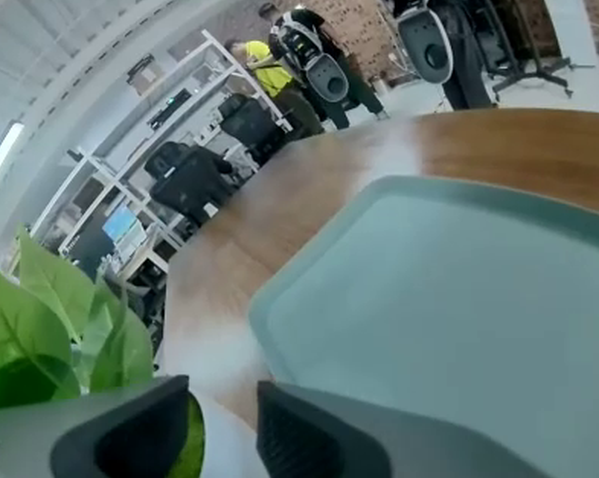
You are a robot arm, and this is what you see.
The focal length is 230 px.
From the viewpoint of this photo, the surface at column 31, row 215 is 218.7 centimeters away.
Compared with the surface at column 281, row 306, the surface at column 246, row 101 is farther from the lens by 213.3 centimeters.
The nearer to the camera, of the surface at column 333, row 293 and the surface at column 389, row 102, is the surface at column 333, row 293.
